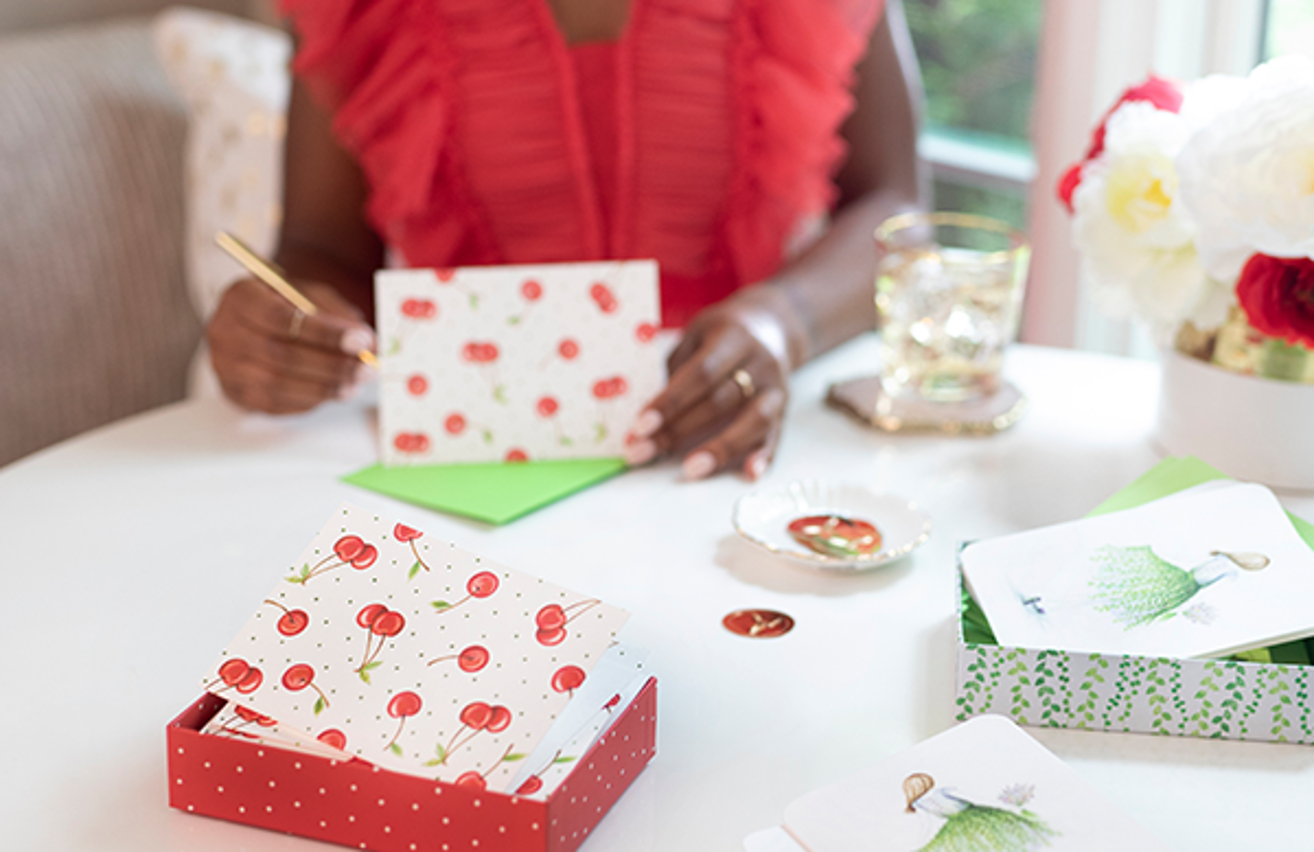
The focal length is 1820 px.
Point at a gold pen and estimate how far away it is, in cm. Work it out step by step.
Position in the image: (277, 281)
Endpoints: (217, 235), (377, 366)
Size in pixels = √((377 - 217)² + (366 - 235)²) = 207 px
Physical size ≈ 10.6 cm
Distance = focal length × physical size / size in pixels = 1820 × 10.6 / 207 = 93.2 cm
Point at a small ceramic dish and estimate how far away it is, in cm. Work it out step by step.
Position in the image: (844, 507)
Endpoints: (734, 513), (929, 531)
Size in pixels = √((929 - 734)² + (531 - 513)²) = 196 px
Physical size ≈ 8.9 cm
Distance = focal length × physical size / size in pixels = 1820 × 8.9 / 196 = 82.6 cm
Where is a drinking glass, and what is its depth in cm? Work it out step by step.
Position in the image: (947, 303)
Endpoints: (934, 401), (960, 213)
Size in pixels = √((960 - 934)² + (401 - 213)²) = 190 px
Physical size ≈ 9.7 cm
Distance = focal length × physical size / size in pixels = 1820 × 9.7 / 190 = 92.9 cm
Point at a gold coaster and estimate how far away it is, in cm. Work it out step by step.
Position in the image: (927, 412)
Endpoints: (826, 401), (1021, 417)
Size in pixels = √((1021 - 826)² + (417 - 401)²) = 196 px
Physical size ≈ 10.0 cm
Distance = focal length × physical size / size in pixels = 1820 × 10.0 / 196 = 92.9 cm
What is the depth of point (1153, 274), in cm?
81.8
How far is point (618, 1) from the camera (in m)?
1.037
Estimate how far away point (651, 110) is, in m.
1.049
